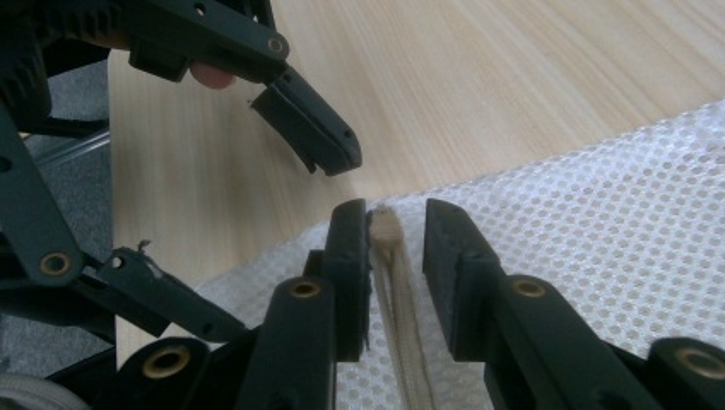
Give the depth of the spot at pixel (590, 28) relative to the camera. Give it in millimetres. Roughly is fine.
153 mm.
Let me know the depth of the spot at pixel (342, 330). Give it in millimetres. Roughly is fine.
71 mm.
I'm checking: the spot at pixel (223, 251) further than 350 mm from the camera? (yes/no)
No.
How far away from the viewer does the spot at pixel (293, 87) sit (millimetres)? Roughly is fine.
118 mm.
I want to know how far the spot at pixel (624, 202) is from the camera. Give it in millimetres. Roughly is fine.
124 mm.
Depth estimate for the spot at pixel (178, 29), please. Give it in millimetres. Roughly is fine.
100 mm.
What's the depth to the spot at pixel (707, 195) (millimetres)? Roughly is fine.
118 mm.
